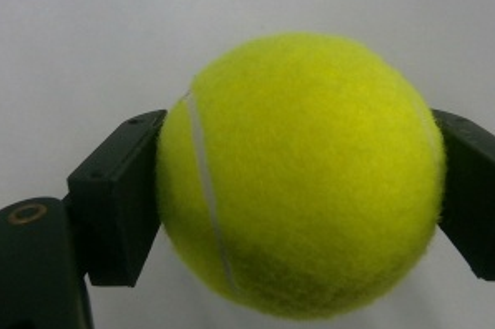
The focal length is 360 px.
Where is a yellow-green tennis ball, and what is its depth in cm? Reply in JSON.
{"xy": [299, 150], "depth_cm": 6.8}
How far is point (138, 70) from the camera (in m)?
0.156
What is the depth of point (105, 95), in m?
0.156
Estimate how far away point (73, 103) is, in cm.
15.6
